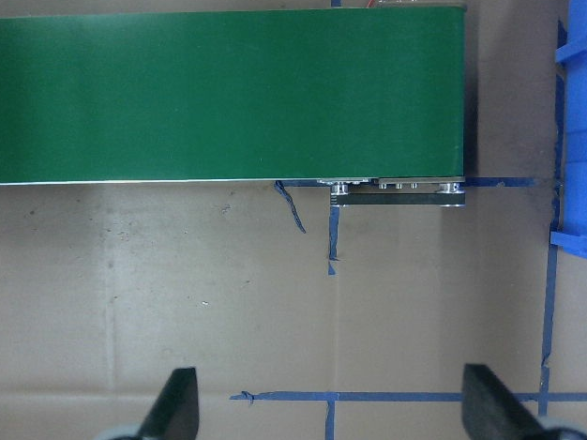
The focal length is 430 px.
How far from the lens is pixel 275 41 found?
0.388 metres

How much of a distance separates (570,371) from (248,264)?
14.92 inches

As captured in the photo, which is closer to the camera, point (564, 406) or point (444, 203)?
point (444, 203)

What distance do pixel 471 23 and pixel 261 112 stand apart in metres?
0.246

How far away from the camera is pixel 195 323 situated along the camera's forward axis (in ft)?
1.590

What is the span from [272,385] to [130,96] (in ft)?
1.104

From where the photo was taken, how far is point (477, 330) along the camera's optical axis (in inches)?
18.78

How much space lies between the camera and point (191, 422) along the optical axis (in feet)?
0.453

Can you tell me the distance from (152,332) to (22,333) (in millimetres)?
147

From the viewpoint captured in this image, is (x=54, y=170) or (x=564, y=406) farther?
(x=564, y=406)

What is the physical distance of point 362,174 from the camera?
0.394 m

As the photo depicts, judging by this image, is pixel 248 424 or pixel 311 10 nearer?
pixel 311 10

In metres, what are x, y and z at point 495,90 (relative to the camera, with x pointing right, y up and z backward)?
(0.213, 0.137, -0.453)

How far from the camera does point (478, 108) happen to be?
45.5 centimetres

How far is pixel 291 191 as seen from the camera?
469mm

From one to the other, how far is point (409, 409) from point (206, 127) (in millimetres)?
375

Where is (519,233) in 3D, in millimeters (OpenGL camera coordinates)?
(244, -14, -466)

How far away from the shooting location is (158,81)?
39.4 cm

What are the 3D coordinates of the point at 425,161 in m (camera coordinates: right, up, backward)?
(0.120, 0.053, -0.393)

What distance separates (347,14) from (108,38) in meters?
0.216

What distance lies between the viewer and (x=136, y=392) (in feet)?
1.619
